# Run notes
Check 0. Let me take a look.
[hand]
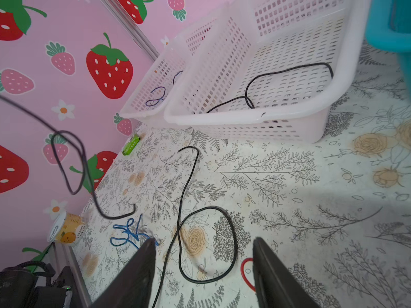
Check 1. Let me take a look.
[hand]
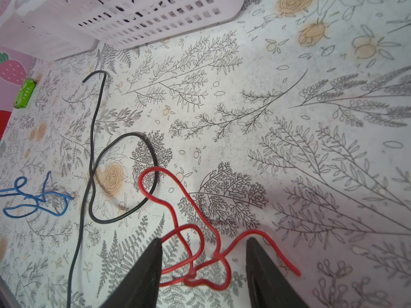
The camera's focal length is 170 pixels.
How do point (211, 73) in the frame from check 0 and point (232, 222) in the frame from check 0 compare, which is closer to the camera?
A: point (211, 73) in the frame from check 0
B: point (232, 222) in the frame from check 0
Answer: B: point (232, 222) in the frame from check 0
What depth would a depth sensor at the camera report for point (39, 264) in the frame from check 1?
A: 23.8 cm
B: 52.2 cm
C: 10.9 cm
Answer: A: 23.8 cm
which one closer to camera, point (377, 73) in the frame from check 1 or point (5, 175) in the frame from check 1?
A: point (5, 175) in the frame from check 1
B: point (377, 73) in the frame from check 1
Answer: B: point (377, 73) in the frame from check 1
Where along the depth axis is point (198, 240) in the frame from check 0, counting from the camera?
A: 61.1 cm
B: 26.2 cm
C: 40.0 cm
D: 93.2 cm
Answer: B: 26.2 cm
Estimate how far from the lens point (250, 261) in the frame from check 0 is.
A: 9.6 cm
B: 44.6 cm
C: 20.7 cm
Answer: C: 20.7 cm
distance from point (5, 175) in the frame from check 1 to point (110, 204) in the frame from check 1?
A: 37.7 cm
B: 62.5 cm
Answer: A: 37.7 cm
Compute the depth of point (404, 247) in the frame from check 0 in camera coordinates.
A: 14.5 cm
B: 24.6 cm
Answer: A: 14.5 cm
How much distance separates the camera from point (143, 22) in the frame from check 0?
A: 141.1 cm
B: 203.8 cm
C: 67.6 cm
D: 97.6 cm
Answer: C: 67.6 cm
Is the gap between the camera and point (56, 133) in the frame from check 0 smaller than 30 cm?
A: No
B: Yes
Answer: A: No
